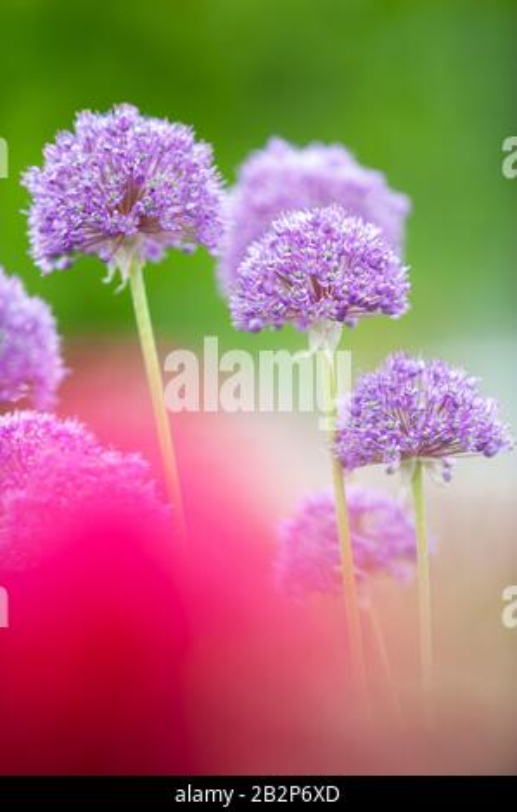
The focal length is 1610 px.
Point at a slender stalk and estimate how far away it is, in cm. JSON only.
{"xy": [346, 543], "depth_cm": 84.3}
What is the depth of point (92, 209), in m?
0.83
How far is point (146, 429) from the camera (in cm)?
90.6
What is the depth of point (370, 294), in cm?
81.5
